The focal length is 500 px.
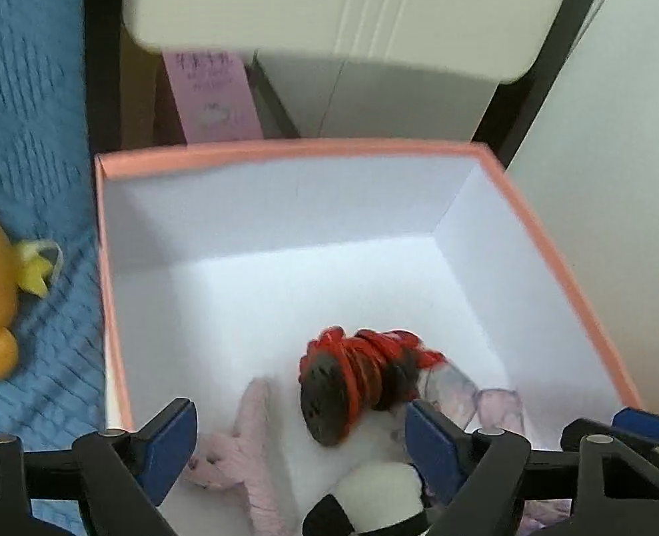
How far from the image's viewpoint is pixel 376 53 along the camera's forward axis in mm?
342

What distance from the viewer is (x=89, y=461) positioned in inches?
3.18

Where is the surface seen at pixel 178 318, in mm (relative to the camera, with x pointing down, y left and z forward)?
(37, 112, 358)

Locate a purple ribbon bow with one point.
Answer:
(492, 401)

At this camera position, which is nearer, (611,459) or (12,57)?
(611,459)

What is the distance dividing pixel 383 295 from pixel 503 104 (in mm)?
215

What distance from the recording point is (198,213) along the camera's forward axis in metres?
0.37

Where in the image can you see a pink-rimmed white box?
[559,268]

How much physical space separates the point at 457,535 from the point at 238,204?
0.34m

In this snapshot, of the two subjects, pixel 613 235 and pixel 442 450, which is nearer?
pixel 442 450

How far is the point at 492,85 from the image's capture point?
1.425ft

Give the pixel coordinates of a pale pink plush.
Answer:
[253,455]

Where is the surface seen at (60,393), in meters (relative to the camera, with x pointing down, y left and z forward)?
(0.093, 0.201, 0.328)

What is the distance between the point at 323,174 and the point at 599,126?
251 mm

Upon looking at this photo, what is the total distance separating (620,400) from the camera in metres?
0.28

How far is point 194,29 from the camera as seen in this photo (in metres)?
0.28

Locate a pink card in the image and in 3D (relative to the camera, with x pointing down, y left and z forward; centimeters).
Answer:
(213, 88), at (-35.0, 22.1, 90.9)

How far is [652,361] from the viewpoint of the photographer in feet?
1.18

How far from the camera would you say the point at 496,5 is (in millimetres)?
326

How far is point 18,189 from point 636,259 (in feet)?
1.74
